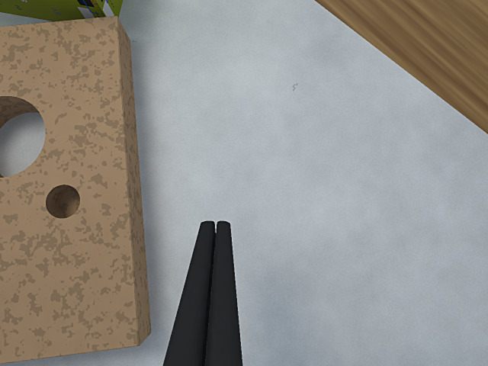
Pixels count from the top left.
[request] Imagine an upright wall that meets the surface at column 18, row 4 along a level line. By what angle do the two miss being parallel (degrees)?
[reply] 0 deg
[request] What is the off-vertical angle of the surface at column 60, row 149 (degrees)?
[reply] 90 deg
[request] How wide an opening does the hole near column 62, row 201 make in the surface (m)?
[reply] 0.016 metres
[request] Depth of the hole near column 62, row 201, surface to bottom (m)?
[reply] 0.013 metres
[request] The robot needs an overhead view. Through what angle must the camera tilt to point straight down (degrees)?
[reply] 9 deg
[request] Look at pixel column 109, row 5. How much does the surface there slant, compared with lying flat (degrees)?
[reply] 90 deg
